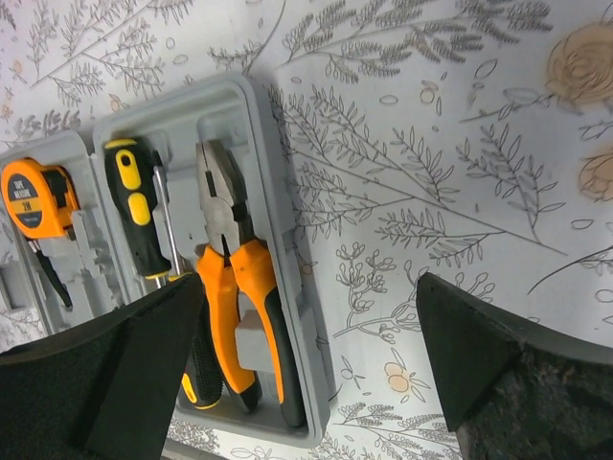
Input: How far is the orange-handled pliers displaced sideways from the gripper fingers? Answer in a sentence.
Output: Lining my fingers up with the orange-handled pliers takes a sideways move of 1.5 inches left.
Input: Work out how far the orange-handled pliers is from the camera's viewpoint. Answer in a sentence.
Output: Looking through the camera, the orange-handled pliers are about 7.6 inches away.
